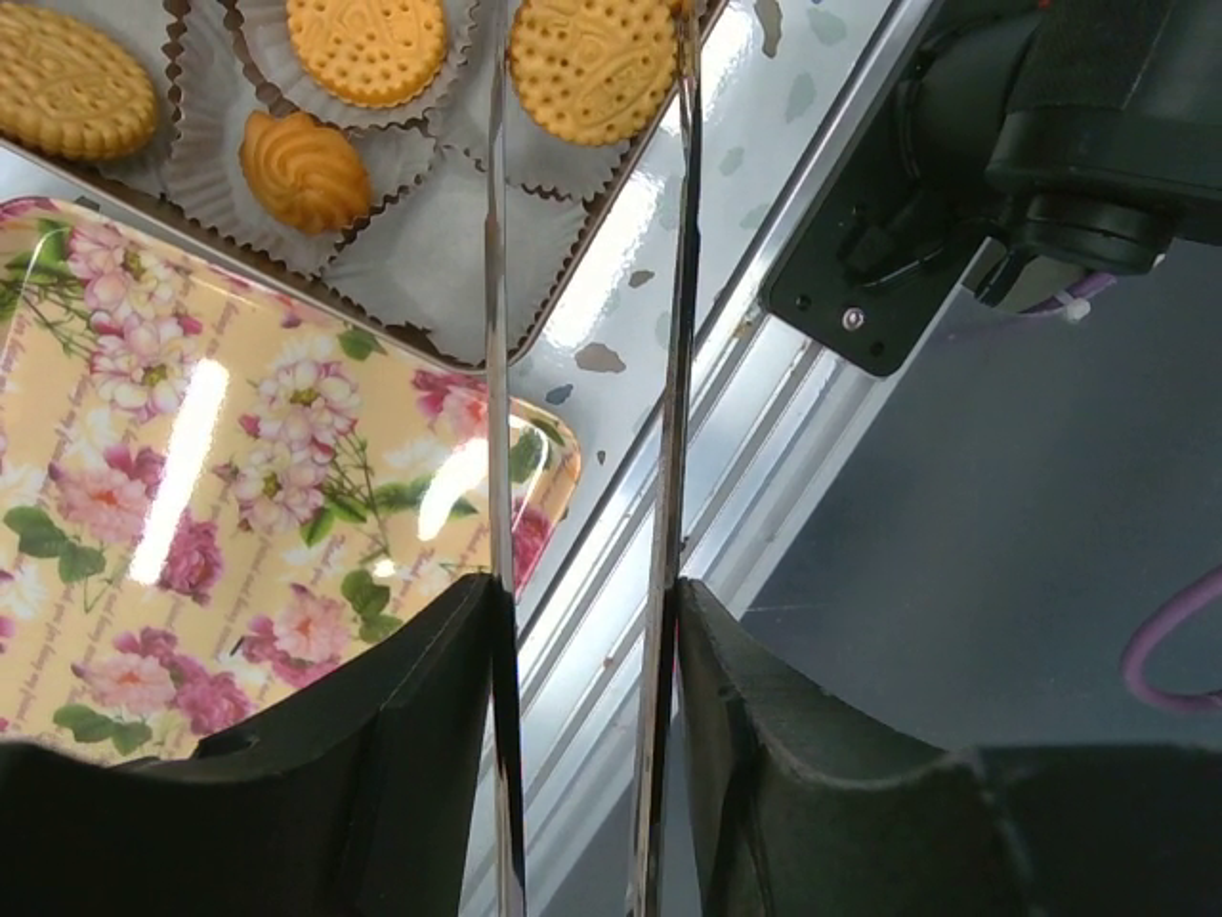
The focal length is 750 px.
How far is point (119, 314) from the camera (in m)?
0.257
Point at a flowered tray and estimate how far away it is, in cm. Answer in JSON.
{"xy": [243, 486], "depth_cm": 28.5}
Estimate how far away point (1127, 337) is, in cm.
34.0
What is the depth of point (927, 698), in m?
0.396
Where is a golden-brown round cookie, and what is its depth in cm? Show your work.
Position in the image: (375, 52)
Opposite edges: (296, 53), (443, 53)
Size in the image = 443 - 296 = 147 px
Real size ~ 4.4 cm
Depth = focal length * real size / size in the image = 750 * 4.4 / 147 = 22.4 cm
